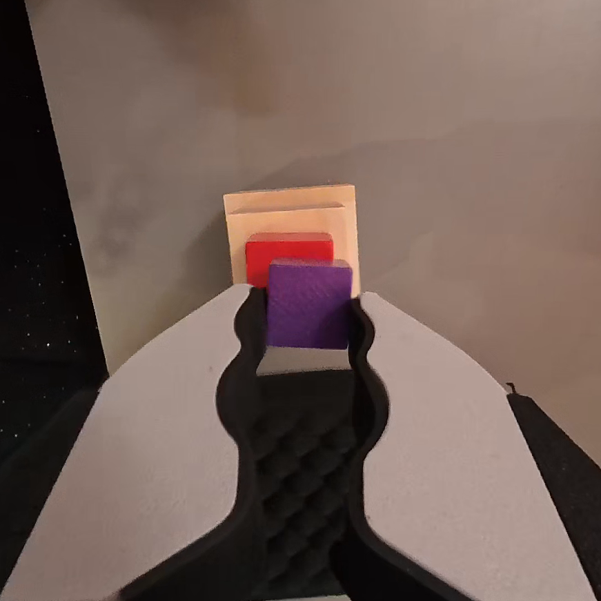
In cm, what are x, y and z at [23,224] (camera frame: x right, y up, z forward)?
(-13.6, 3.5, 27.8)

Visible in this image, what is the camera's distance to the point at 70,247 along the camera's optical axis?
28.6 cm

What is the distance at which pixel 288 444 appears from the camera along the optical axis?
0.273m

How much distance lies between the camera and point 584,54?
25.2 cm

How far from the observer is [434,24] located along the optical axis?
251mm

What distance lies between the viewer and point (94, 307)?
28.0cm

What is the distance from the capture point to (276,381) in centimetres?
27.8

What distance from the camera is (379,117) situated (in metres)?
0.259

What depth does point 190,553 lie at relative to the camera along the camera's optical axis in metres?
0.066

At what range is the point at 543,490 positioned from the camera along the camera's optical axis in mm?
75
